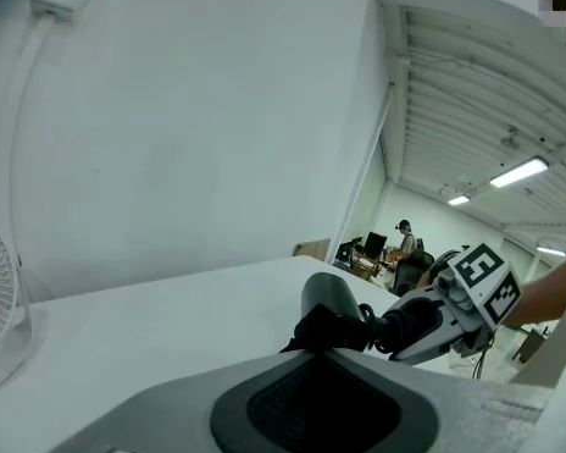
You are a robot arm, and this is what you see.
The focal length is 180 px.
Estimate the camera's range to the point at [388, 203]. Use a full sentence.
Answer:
The camera sees the point at [388, 203] at a depth of 4.360 metres.
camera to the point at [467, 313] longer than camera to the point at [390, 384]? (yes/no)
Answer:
yes
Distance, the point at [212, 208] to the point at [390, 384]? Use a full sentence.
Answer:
The point at [212, 208] and the point at [390, 384] are 0.578 metres apart.
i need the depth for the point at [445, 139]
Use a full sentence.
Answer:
The distance from the camera to the point at [445, 139] comes out to 2.099 metres.
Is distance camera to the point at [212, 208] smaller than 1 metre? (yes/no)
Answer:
yes
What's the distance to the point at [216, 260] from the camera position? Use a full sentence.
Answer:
The distance from the camera to the point at [216, 260] is 0.628 metres.
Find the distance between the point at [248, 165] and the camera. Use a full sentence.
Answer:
The estimated depth of the point at [248, 165] from the camera is 0.616 metres.
